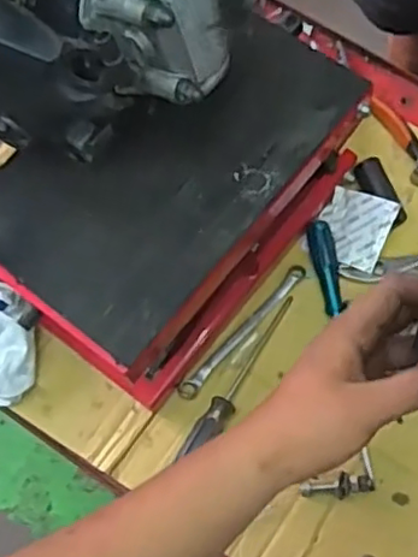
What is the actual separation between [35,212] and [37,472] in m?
0.887

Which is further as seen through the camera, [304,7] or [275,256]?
[304,7]

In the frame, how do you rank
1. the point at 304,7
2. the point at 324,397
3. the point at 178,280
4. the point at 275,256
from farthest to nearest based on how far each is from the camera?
the point at 304,7
the point at 275,256
the point at 178,280
the point at 324,397

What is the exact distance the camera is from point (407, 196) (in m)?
0.844

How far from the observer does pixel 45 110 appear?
55.7cm

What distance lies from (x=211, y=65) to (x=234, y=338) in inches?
12.83

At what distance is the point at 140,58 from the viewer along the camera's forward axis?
0.520m

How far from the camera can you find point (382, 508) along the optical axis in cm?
70.7

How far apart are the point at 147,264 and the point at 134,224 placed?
4.2 centimetres

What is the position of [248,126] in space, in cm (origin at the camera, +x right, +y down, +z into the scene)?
(3.8, -14.2, 70.4)

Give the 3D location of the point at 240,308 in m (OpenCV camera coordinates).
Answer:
(0.034, 0.033, 0.786)

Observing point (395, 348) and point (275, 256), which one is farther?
point (275, 256)

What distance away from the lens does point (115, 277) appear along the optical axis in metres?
0.651

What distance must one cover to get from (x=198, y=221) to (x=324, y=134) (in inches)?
5.71

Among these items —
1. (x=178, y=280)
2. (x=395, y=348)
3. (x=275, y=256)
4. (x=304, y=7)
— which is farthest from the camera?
(x=304, y=7)

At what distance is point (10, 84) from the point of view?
0.541 meters

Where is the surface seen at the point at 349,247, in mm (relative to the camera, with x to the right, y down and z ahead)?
(156, -34, 804)

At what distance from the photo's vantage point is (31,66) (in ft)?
1.719

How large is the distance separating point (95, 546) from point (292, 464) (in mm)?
116

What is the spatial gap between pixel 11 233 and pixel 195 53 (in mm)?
264

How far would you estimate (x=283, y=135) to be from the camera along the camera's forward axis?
693 millimetres

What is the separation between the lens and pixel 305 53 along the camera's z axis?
0.731 meters

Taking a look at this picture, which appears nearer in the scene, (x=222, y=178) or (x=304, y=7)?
(x=222, y=178)
